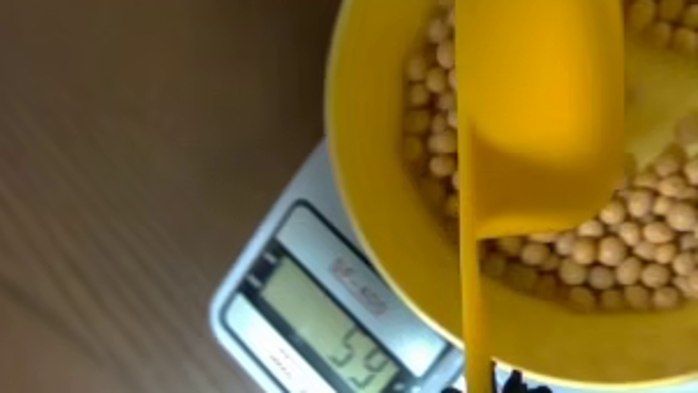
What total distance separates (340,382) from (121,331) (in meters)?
0.10

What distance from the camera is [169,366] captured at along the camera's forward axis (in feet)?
0.95

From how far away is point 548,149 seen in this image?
0.11 meters

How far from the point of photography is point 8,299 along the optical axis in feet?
1.07

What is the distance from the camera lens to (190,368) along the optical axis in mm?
286

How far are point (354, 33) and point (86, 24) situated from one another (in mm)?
175

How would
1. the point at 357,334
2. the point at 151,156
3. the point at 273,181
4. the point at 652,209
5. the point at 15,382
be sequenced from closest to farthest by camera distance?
1. the point at 652,209
2. the point at 357,334
3. the point at 273,181
4. the point at 151,156
5. the point at 15,382

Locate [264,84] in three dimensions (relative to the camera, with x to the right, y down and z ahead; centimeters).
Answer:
(-2.8, -4.0, 27.5)

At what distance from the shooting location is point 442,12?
0.18 meters

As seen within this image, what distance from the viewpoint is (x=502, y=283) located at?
0.589ft

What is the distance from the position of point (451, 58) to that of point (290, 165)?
10.1 cm

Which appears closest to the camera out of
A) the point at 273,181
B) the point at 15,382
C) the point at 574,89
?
the point at 574,89

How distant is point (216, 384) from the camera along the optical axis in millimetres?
281

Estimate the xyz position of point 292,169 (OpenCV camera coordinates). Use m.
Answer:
(-0.018, -0.009, 0.269)

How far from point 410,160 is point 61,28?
192 millimetres

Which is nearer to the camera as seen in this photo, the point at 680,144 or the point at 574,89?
the point at 574,89

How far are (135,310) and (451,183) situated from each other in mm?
160

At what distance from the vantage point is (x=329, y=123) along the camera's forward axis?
17.1 centimetres

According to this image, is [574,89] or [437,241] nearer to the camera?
[574,89]

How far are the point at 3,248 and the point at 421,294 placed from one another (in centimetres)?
22.5

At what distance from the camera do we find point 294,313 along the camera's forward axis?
0.811 feet

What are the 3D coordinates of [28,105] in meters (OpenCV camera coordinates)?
(-0.125, -0.037, 0.323)
